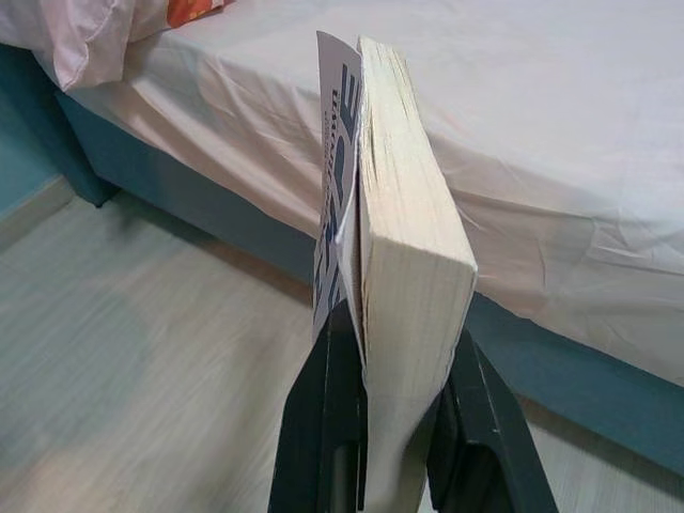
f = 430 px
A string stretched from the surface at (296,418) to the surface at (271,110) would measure 18 in.
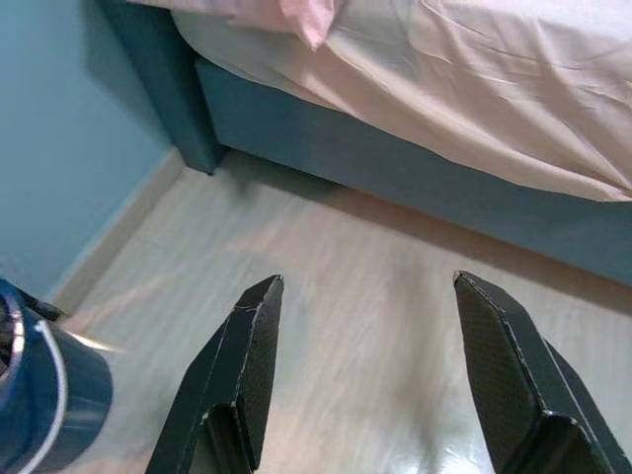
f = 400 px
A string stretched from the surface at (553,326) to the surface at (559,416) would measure 30 in.
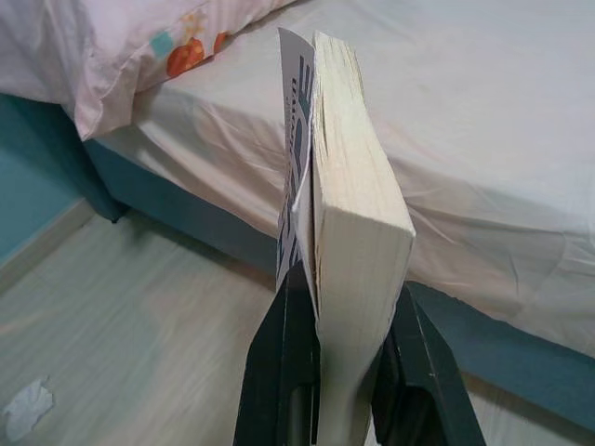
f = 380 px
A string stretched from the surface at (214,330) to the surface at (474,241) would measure 23 in.
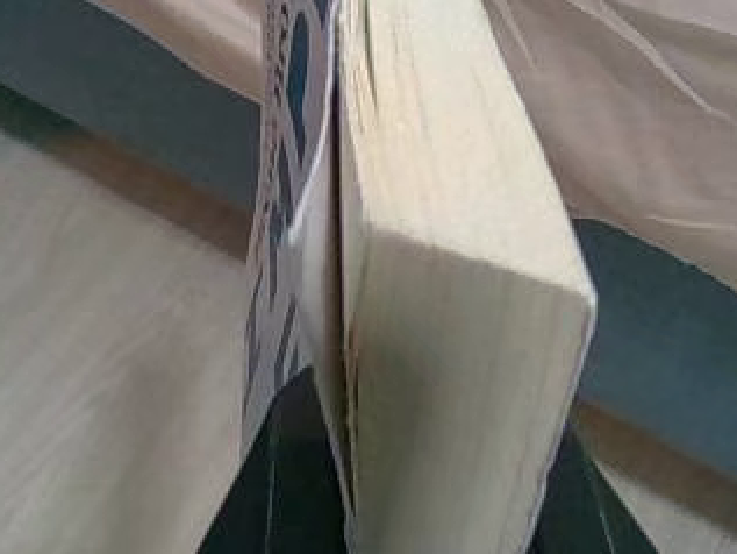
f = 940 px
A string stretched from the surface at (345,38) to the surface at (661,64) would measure 14 in.
